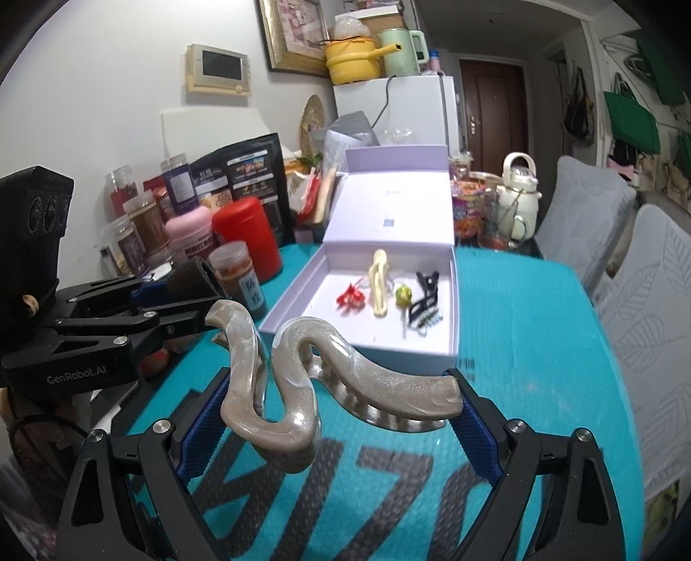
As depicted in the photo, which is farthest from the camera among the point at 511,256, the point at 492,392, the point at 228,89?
the point at 228,89

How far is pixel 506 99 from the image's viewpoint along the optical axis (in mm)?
2299

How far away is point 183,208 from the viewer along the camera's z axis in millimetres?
425

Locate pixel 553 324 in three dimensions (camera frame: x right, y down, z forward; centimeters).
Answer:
(29.9, 4.3, 28.3)

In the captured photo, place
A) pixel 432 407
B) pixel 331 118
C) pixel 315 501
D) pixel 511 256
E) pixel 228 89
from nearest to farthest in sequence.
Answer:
pixel 432 407 → pixel 315 501 → pixel 511 256 → pixel 228 89 → pixel 331 118

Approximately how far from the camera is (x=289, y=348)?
0.331 ft

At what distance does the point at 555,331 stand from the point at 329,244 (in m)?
0.387

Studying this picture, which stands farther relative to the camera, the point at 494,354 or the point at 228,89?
the point at 228,89

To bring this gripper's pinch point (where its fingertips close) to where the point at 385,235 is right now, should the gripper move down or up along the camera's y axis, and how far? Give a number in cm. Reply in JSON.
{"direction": "up", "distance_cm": 13.3}

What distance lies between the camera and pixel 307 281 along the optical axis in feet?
1.335

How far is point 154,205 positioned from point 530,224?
74.6 centimetres

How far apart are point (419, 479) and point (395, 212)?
0.408m

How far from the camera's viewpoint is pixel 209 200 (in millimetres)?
479

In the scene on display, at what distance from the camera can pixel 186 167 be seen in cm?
39.9

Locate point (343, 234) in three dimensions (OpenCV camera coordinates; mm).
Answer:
(7, -103, 452)

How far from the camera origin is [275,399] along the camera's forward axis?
0.281 meters

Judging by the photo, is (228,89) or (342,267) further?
(228,89)

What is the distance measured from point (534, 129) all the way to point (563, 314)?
12.140ft

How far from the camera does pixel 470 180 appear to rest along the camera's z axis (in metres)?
0.820

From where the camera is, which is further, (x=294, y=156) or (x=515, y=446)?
(x=294, y=156)

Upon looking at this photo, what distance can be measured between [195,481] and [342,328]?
0.269 metres

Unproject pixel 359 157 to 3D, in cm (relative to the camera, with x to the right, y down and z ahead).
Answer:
(4.2, -30.0, 52.8)

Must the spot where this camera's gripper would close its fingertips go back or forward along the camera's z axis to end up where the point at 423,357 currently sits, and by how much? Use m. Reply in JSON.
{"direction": "forward", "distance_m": 0.109}

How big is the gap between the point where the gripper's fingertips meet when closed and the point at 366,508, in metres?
0.153

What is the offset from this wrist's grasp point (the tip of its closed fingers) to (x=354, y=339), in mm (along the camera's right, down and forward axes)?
(17, 21, 209)

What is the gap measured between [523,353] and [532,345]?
20mm

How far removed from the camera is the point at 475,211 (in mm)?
494
